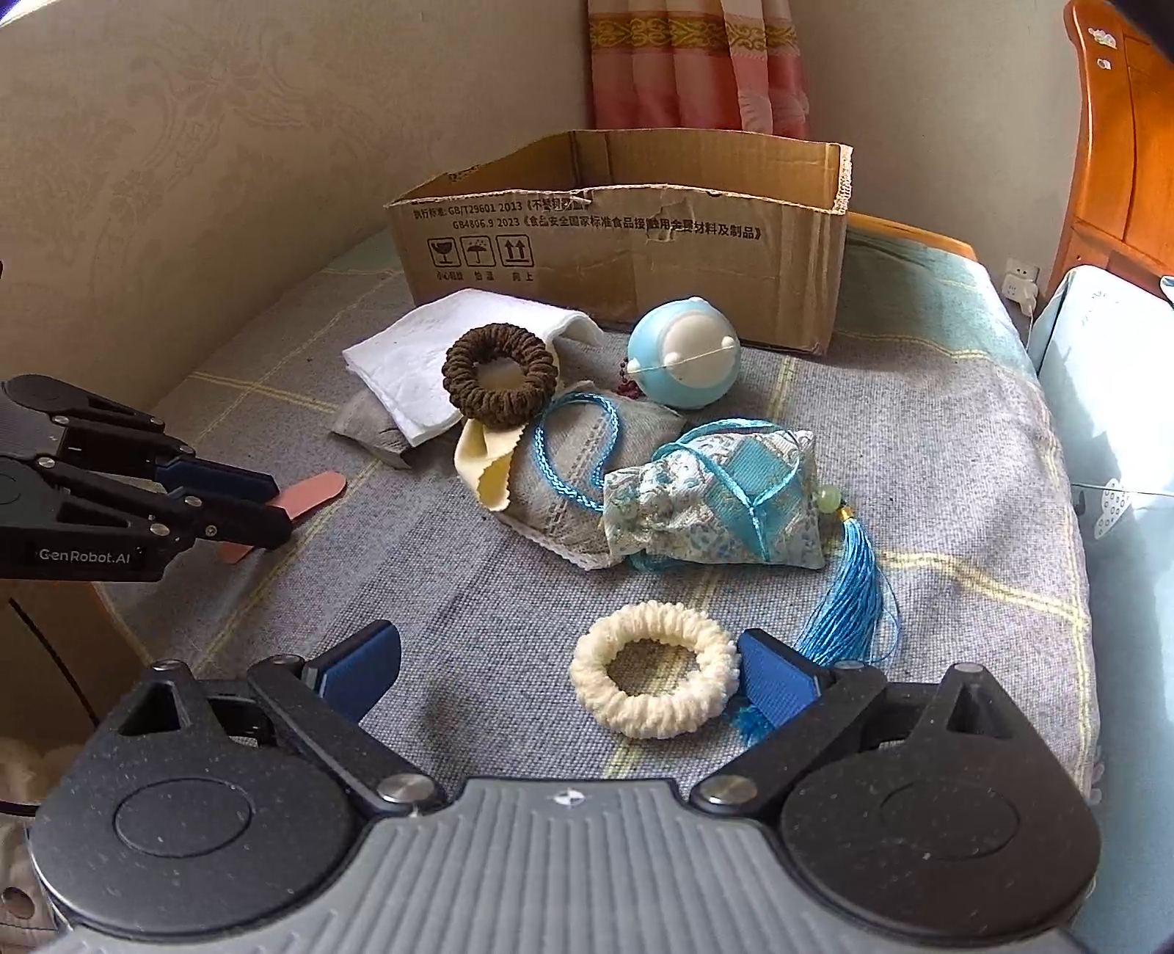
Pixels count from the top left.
The breadth of the cream scrunchie is about 0.045 m.
The breadth of the round blue toy is about 0.045 m.
The photo places the round blue toy at a depth of 0.200 m.
Of the white cloth at (401, 362) and the cream scrunchie, the one in front from the camera's view is the cream scrunchie.
